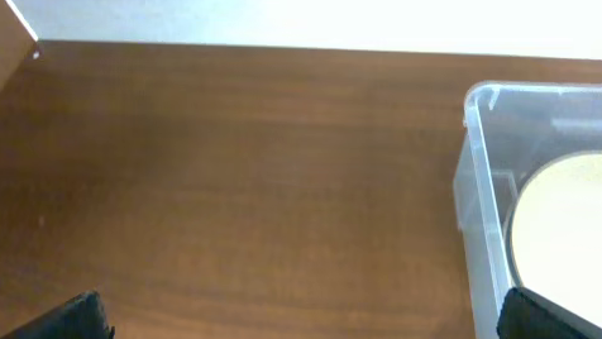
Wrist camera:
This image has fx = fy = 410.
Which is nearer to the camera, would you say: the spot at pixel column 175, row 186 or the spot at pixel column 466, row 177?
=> spot at pixel column 466, row 177
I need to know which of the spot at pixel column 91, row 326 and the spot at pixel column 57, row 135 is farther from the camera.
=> spot at pixel column 57, row 135
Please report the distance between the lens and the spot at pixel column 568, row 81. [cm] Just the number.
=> 56.5
